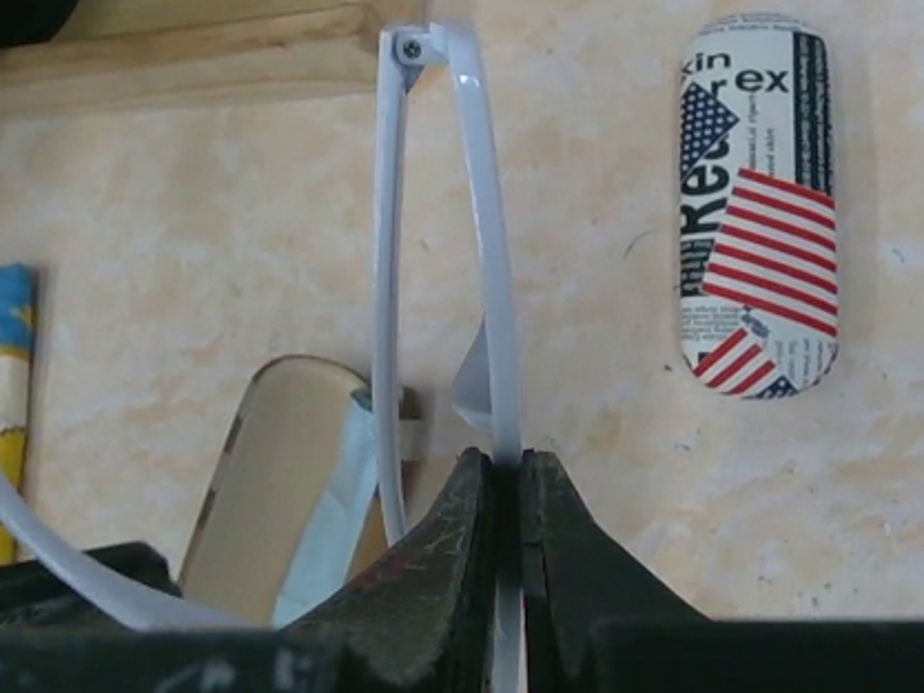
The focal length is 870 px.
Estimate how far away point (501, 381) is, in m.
0.124
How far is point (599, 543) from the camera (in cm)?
10.0
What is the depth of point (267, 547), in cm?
39.0
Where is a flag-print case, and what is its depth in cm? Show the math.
Pixel: (754, 80)
Edge pixels: (757, 14), (757, 397)
Size in the image = 397 - 14 = 383 px
Real size: about 15.7 cm
Distance = focal length * real size / size in the image = 870 * 15.7 / 383 = 35.7 cm
